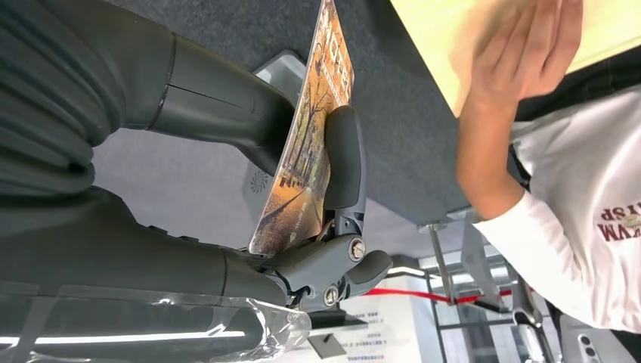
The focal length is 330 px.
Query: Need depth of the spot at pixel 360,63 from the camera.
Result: Roughly 148.4 centimeters.
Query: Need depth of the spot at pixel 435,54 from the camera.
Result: Roughly 42.5 centimeters.
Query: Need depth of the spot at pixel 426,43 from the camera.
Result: Roughly 41.0 centimeters.
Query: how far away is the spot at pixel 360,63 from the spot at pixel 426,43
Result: Looks like 114.0 centimeters.
